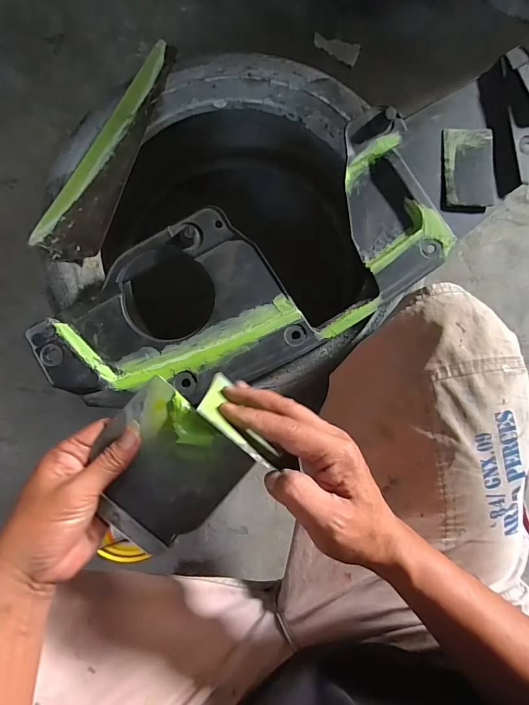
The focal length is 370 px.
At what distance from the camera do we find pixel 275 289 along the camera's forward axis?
1.669 feet

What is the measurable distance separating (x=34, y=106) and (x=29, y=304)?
0.43 m

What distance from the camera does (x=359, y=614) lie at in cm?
36.7

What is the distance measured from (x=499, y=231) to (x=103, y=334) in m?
0.76

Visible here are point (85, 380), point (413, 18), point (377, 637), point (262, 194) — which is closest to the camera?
point (377, 637)

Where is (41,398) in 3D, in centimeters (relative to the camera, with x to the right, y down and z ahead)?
(-42.0, 8.6, 70.4)

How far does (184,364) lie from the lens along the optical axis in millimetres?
480

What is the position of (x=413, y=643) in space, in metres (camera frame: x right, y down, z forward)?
(0.138, 0.270, 0.347)

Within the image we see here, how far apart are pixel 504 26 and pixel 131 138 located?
0.87 m

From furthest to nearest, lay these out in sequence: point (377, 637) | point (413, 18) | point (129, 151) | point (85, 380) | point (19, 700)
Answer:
point (413, 18) → point (129, 151) → point (85, 380) → point (377, 637) → point (19, 700)

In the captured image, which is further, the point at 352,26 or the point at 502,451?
the point at 352,26

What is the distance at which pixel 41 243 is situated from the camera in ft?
1.63

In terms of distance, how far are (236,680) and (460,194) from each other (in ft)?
2.09

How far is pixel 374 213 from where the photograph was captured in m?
0.52

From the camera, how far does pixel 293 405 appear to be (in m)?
0.31

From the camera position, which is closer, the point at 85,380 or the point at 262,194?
the point at 85,380

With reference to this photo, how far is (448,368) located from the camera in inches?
14.80

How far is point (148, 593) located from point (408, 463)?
0.29m

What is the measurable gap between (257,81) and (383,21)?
806mm

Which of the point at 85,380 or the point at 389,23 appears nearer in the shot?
the point at 85,380

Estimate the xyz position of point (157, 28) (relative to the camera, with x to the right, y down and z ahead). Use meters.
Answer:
(-0.223, -0.680, 0.784)

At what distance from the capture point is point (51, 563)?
274mm

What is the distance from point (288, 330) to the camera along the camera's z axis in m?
0.49
